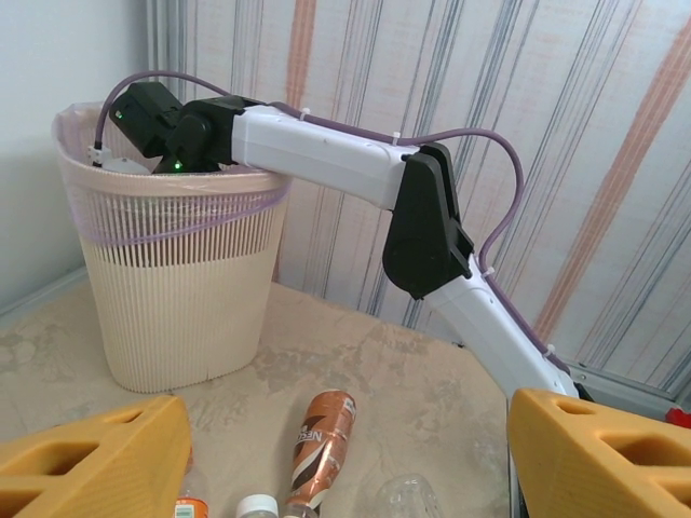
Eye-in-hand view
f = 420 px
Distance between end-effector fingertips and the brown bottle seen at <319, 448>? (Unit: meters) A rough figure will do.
~0.39 m
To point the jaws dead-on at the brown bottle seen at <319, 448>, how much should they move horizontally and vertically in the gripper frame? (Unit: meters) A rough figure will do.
left: 0.03 m; down: 0.31 m
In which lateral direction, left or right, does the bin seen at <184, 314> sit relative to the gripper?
left
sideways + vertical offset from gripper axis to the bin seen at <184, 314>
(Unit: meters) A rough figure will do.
left: 0.18 m; down: 0.20 m
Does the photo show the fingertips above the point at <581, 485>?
yes
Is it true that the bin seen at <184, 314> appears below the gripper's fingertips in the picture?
no
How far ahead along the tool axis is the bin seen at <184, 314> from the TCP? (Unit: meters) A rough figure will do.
~0.33 m
